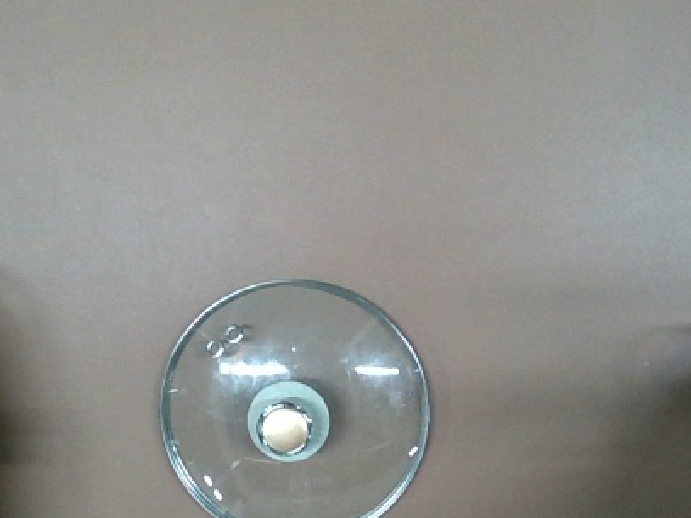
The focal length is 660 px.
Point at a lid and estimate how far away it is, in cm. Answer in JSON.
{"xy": [294, 394], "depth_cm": 56.2}
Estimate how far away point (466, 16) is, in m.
0.55
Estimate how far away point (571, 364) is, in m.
0.57
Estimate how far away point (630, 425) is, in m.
0.58
